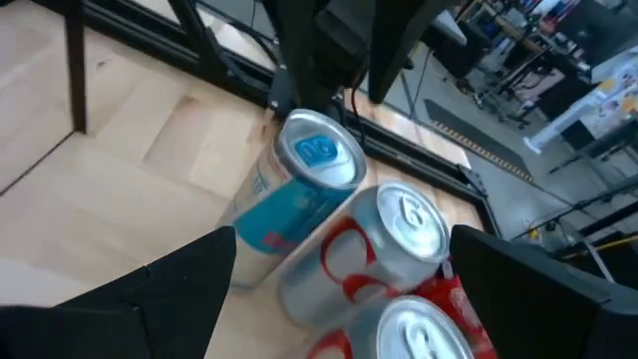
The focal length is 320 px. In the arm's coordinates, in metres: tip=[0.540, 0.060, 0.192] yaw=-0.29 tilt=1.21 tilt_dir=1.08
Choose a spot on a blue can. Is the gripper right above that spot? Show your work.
Blue can: pixel (298, 184)
Spot straight below the gripper: below the image
Offset right in the image: about -0.009 m
Offset up in the image: about 0.043 m
Image right, in the arm's axes = (cos(yaw), sin(yaw)) = (cos(-0.29), sin(-0.29)) = (0.958, -0.286)
Image up, in the arm's axes = (-sin(yaw), cos(yaw)) = (0.286, 0.958)
Move = offset right * image right + offset up * image up = -0.009 * (0.958, -0.286) + 0.043 * (0.286, 0.958) = (0.004, 0.044) m
Goal = tip + move = (0.540, 0.060) + (0.004, 0.044) = (0.544, 0.104) m
Length of the move = sqrt(0.004^2 + 0.044^2) = 0.044 m
Lined up (within 0.02 m)? 0.044 >= 0.02, so no
